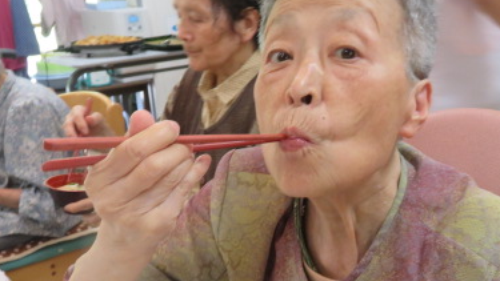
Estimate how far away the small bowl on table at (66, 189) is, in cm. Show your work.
Endpoints: (47, 189), (85, 176)
True size ≈ 12.4 cm
Size in pixels = √((85 − 47)² + (189 − 176)²) = 40 px
Focal length ≈ 610 px
Distance from the camera = focal length × true size ÷ size in pixels = 610 × 12.4 ÷ 40 = 189.1 cm
